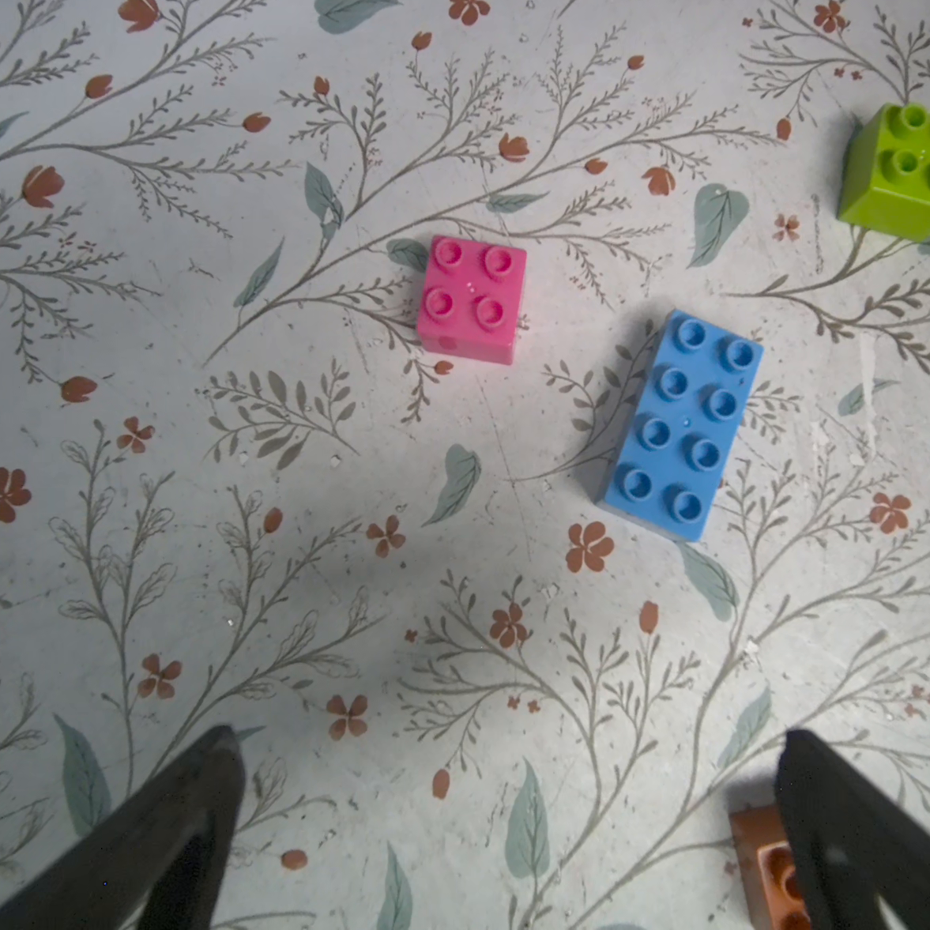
Relative to the fingertips, the closer of the pink brick located at (474, 280) and the lego located at (911, 151) is the pink brick.
To line the gripper up with the long blue plastic brick located at (674, 450), it should move 4.8 cm to the right and 1.6 cm up.
The depth at the long blue plastic brick located at (674, 450) is 16.4 cm.
